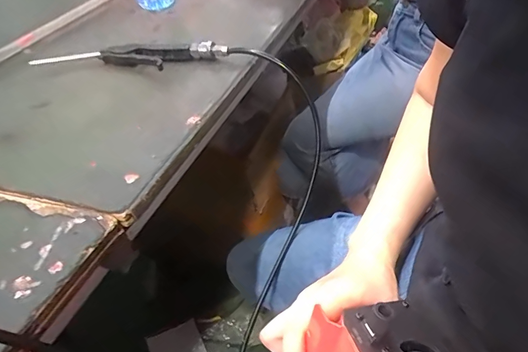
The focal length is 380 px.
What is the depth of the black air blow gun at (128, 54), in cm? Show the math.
Edges: (29, 62), (229, 54)
Actual size ≈ 27.7 cm
Apparent size = √((229 - 29)² + (62 - 54)²) = 200 px
Distance = focal length × actual size / apparent size = 380 × 27.7 / 200 = 52.6 cm
